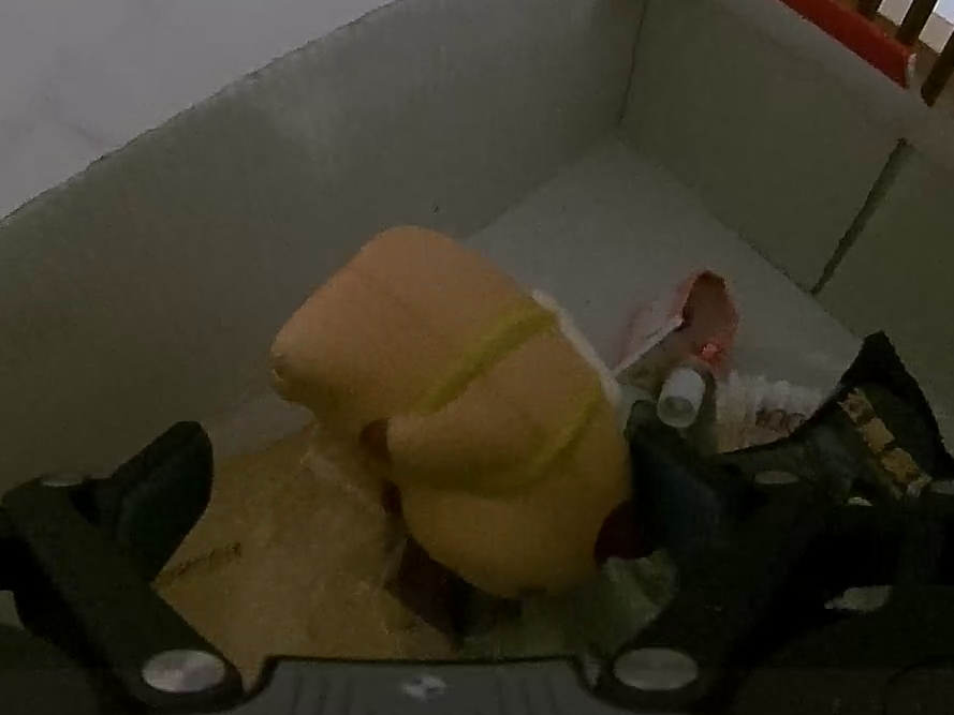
- Do you know how wide the tan plush toy located at (473, 408) is? Use millimetres. Leave out the unit.
= 41
- Looking at this picture, how long is the tan plush toy located at (473, 408)? Use millimetres. Leave out the unit.
= 63
- Calculate the distance from the tan plush toy located at (473, 408) to the white table located at (1, 87). Use millimetres. Leave out the unit.
= 310
- Who's closer to the camera, the white table located at (1, 87) or the tan plush toy located at (473, 408)?
= tan plush toy
